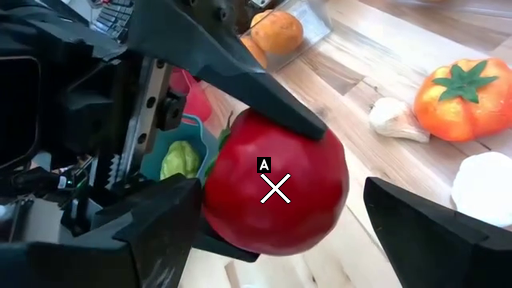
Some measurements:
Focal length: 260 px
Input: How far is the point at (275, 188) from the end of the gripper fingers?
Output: 1.7 centimetres
